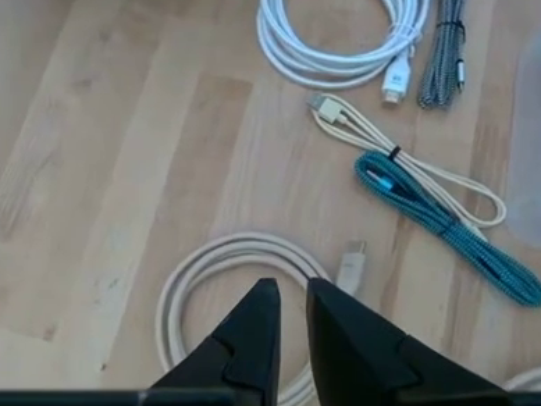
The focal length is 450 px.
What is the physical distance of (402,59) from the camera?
0.383 meters

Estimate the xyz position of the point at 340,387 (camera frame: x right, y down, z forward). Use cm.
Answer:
(1.2, 3.2, 7.9)

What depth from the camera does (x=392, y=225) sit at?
0.353 metres

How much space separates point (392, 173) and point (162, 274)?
19.5 centimetres

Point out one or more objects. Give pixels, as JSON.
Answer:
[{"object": "cream cable coil", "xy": [217, 309]}]

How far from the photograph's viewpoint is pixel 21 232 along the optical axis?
1.169ft

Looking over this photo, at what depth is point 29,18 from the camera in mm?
416

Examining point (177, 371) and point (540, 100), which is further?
point (540, 100)

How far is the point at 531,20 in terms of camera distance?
403mm

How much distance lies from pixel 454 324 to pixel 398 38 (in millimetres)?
234

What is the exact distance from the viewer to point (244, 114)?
38.2 centimetres

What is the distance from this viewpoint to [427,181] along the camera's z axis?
14.00 inches

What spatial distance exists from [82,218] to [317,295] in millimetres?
310

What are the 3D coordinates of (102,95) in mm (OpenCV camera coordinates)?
(-149, -95, 391)

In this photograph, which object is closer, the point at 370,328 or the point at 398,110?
the point at 370,328

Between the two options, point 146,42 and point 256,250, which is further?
point 146,42

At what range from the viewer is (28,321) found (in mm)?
336

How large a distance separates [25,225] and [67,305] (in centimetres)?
7.7
